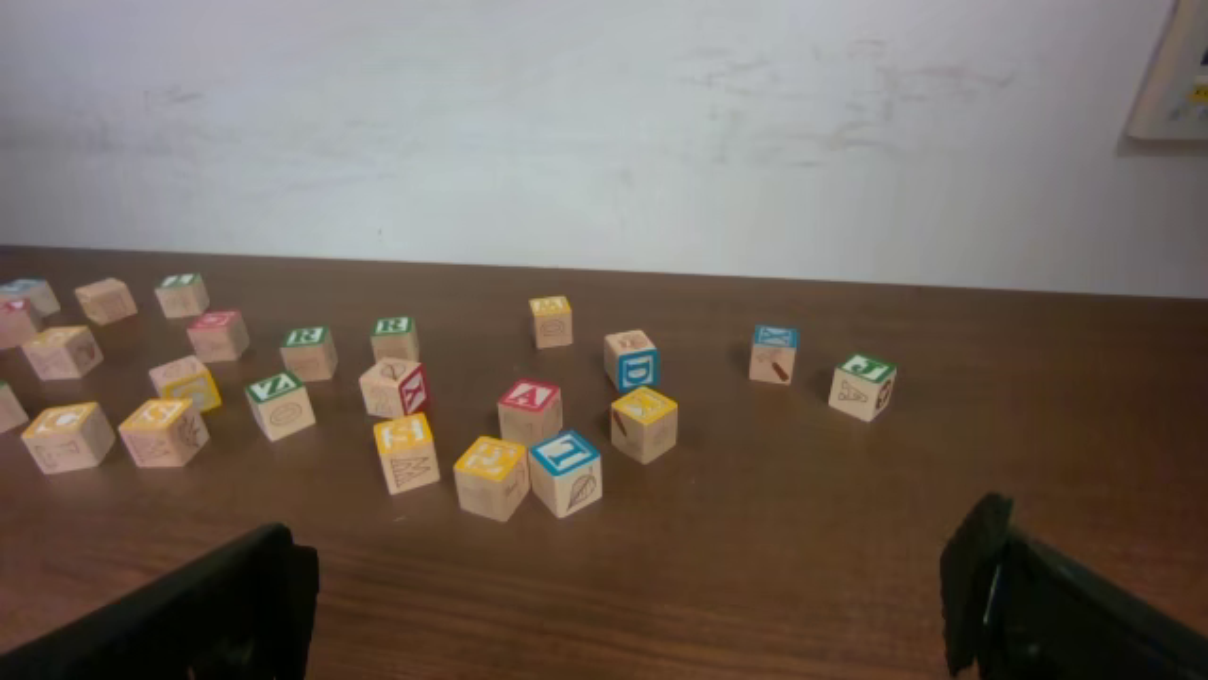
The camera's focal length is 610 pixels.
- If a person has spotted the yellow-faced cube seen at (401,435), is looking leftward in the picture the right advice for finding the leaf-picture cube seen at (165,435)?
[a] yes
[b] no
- a
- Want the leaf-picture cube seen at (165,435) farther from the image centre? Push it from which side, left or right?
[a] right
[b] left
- a
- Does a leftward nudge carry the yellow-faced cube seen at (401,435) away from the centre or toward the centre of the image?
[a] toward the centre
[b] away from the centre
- b
